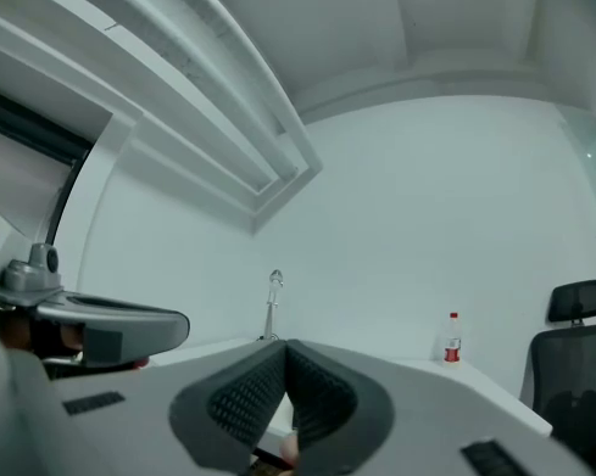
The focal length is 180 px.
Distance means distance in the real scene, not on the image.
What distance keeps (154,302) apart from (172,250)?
257mm

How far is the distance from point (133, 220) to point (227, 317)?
732mm

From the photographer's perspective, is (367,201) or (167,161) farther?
(367,201)

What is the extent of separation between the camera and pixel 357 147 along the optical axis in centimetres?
115.3

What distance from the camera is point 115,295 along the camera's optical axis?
0.49 metres

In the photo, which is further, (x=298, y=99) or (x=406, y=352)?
(x=298, y=99)

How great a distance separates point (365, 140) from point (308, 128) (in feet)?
1.68

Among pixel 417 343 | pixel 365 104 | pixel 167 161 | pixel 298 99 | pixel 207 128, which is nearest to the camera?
pixel 417 343

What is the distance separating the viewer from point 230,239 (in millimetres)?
1119

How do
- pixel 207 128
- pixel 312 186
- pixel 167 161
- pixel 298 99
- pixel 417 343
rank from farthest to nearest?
pixel 298 99, pixel 312 186, pixel 207 128, pixel 167 161, pixel 417 343

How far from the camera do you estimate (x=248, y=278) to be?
121.0 centimetres

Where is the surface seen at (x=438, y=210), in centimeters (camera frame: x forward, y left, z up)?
(83.6, -72.5, 15.1)

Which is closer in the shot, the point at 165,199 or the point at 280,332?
the point at 165,199

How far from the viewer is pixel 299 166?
1.32m

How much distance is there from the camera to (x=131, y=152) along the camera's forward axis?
596 millimetres

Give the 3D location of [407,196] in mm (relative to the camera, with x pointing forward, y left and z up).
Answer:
(924, -596, 228)

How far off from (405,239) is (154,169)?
50.03 inches

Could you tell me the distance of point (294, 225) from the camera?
3.865 ft

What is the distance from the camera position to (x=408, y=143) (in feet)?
3.30

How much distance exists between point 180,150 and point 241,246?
700 millimetres

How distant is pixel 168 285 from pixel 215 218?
469 mm

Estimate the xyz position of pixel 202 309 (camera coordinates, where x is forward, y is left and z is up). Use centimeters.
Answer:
(85.5, 50.1, -38.0)

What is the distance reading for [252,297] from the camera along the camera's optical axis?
1.15 metres
